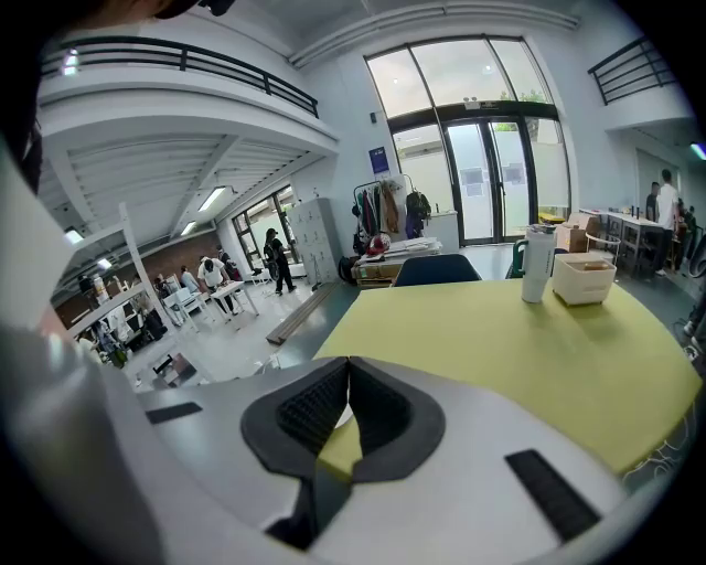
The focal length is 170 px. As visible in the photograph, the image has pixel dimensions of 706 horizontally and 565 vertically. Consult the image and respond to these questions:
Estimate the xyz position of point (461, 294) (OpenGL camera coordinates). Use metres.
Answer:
(0.406, -0.057, -0.548)

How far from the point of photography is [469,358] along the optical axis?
12.65 inches

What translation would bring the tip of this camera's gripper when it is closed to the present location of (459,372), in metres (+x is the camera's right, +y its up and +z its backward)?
(0.244, -0.153, -0.193)

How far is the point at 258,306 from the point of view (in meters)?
3.52

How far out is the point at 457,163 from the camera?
2.38 m

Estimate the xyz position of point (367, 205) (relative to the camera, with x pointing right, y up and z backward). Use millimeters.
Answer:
(274, 1215, -2643)

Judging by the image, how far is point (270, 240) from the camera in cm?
360.9

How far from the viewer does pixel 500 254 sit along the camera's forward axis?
2.28 meters

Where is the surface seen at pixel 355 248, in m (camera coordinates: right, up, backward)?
(0.081, 0.561, -3.105)

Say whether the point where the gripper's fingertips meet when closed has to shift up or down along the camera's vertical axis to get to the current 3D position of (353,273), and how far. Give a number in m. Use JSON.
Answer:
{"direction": "up", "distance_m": 0.135}

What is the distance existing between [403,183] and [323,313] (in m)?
2.37

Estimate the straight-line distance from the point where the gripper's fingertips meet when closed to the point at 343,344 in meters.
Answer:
0.41

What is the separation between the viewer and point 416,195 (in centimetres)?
237.2

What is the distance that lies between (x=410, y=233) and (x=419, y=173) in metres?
1.24

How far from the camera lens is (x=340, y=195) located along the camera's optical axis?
3.24 meters

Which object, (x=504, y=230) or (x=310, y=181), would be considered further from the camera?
(x=310, y=181)

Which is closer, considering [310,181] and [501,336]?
[501,336]

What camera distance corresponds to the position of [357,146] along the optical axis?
8.736 feet

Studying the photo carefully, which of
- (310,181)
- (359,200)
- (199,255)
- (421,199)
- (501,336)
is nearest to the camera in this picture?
(501,336)

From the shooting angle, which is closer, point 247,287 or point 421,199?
point 421,199

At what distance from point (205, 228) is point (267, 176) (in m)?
3.36

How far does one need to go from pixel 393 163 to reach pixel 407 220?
3.564ft

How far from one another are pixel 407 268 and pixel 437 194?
282.6cm

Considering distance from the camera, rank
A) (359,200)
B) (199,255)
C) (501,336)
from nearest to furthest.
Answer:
(501,336)
(359,200)
(199,255)

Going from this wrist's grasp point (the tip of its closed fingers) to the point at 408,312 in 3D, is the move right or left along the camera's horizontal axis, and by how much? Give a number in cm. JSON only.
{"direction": "right", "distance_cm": 20.3}

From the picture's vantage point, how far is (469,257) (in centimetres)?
250.7

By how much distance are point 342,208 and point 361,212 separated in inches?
27.99
